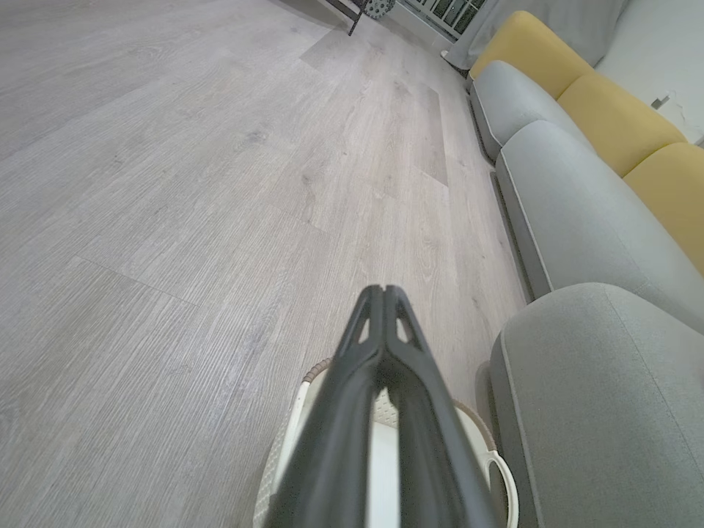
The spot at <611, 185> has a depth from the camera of 116.6 centimetres.
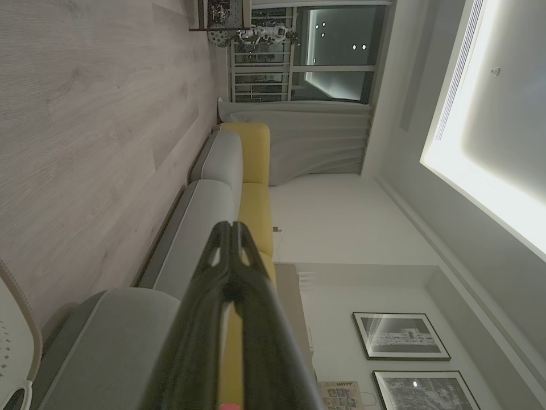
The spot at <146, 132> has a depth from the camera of 119.0 centimetres.
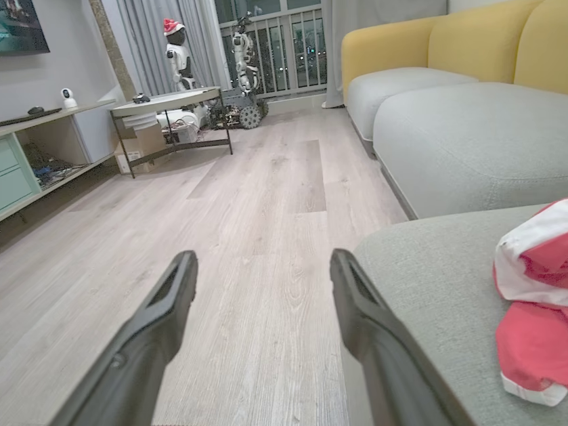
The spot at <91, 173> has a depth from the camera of 254.5 centimetres.
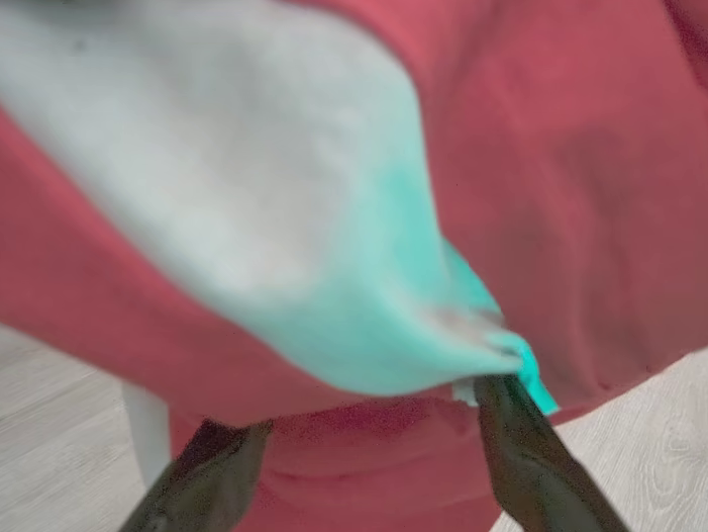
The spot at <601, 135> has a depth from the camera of 8.5 centimetres.
